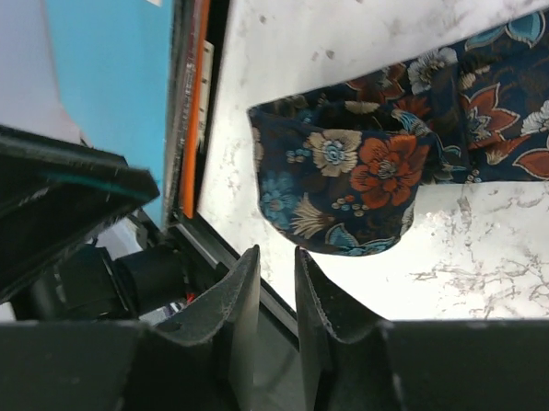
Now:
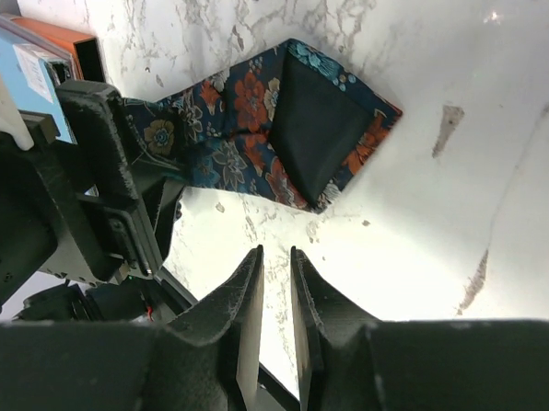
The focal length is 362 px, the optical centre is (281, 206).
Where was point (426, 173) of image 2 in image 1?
out of view
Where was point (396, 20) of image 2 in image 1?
out of view
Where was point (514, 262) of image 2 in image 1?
out of view
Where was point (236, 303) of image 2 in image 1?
on the gripper
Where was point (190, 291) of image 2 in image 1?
[270, 284]
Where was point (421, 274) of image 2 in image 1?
out of view
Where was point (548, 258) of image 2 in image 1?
out of view
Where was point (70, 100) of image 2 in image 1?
moved
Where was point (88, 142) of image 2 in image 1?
moved
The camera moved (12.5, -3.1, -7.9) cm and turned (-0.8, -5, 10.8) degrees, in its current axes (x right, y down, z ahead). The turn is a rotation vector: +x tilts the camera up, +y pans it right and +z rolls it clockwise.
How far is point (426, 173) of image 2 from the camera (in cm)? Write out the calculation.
In image 1: out of view, so can't triangulate
Estimated depth ≈ 14.2 cm
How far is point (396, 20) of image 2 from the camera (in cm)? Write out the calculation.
In image 1: out of view, so can't triangulate
Estimated depth ≈ 12.9 cm
